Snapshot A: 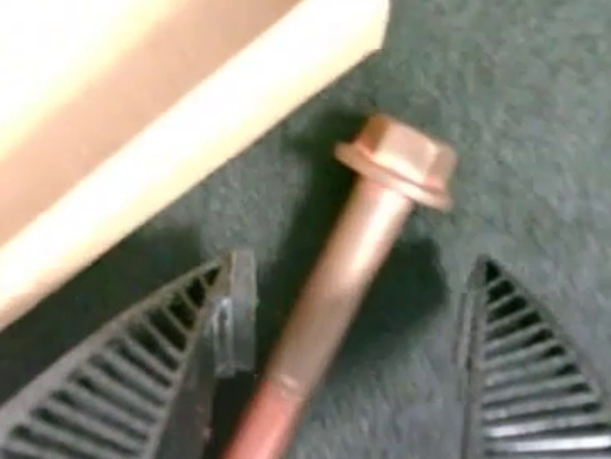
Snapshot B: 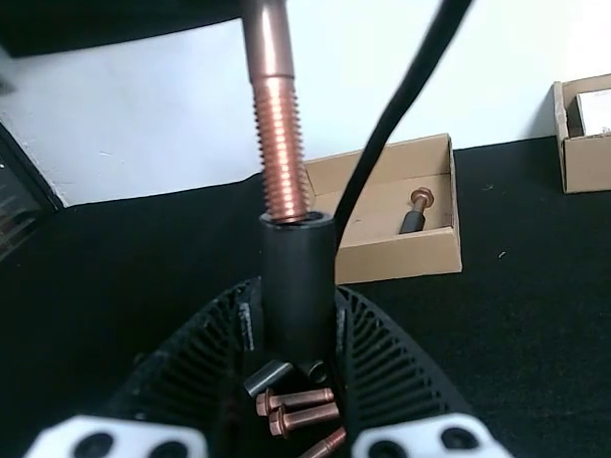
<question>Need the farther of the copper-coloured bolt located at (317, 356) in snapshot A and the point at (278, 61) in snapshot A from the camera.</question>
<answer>The farther one is the copper-coloured bolt located at (317, 356) in snapshot A.</answer>
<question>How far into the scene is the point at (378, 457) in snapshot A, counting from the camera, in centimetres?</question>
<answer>It's about 12.1 cm away.</answer>
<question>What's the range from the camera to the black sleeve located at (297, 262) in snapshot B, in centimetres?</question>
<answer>11.1 cm or so.</answer>
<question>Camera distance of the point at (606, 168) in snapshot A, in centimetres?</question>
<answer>11.1 cm or so.</answer>
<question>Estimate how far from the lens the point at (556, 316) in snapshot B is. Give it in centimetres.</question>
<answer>It's roughly 28.8 cm from the lens.</answer>
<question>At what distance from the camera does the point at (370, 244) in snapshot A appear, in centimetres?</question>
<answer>The depth is 11.2 cm.</answer>
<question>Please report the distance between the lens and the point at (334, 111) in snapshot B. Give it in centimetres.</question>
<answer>Close to 49.5 cm.</answer>
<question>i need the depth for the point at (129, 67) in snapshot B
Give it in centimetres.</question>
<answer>Its depth is about 52.7 cm.</answer>
